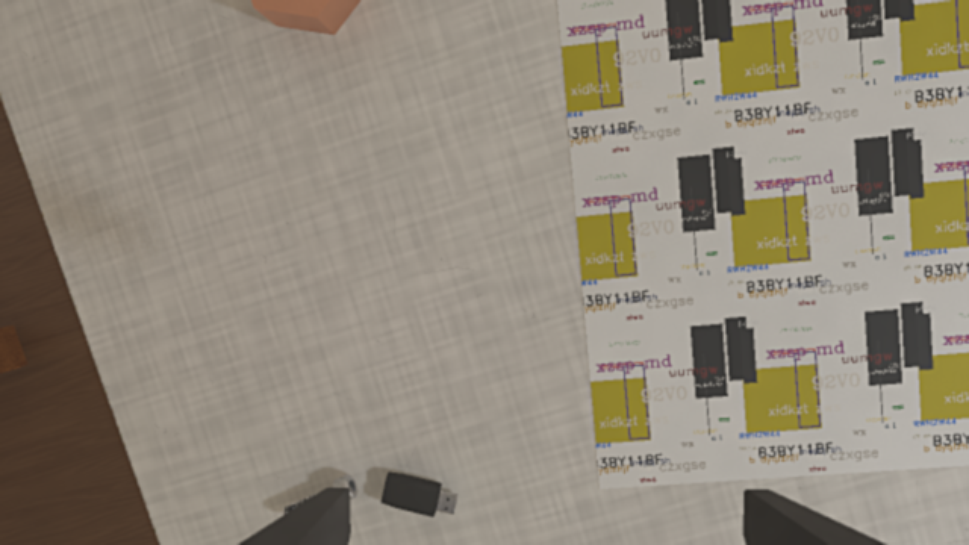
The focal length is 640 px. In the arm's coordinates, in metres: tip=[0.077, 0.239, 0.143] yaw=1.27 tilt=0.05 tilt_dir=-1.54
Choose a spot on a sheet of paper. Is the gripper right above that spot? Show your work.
Sheet of paper: pixel (771, 233)
Going straight down, the gripper lands at: (537, 371)
Error right in the picture ≈ 0.085 m
Error up in the picture ≈ 0.051 m
Picture right, in the arm's axes = (cos(yaw), sin(yaw)) = (cos(1.27), sin(1.27)) = (0.296, 0.955)
Picture up, in the arm's axes = (-sin(yaw), cos(yaw)) = (-0.955, 0.296)
Move = error right × picture right + error up × picture up = 0.085 × (0.296, 0.955) + 0.051 × (-0.955, 0.296) = (-0.024, 0.096) m
New position = tip + move = (0.077, 0.239) + (-0.024, 0.096) = (0.053, 0.335) m
Distance to move = √((-0.024)² + 0.096²) = 0.099 m
Lined up (within 0.02 m)? 0.099 ≥ 0.02, so no
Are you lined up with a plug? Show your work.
Plug: pixel (417, 495)
Going straight down, the gripper lands at: (537, 371)
Error right in the picture ≈ -0.046 m
Error up in the picture ≈ -0.047 m
Picture right, in the arm's axes = (cos(yaw), sin(yaw)) = (cos(1.27), sin(1.27)) = (0.296, 0.955)
Picture up, in the arm's axes = (-sin(yaw), cos(yaw)) = (-0.955, 0.296)
Move = error right × picture right + error up × picture up = -0.046 × (0.296, 0.955) + (-0.047) × (-0.955, 0.296) = (0.031, -0.058) m
New position = tip + move = (0.077, 0.239) + (0.031, -0.058) = (0.108, 0.181) m
Distance to move = √(0.031² + (-0.058)²) = 0.066 m
Lined up (within 0.02 m)? 0.066 ≥ 0.02, so no
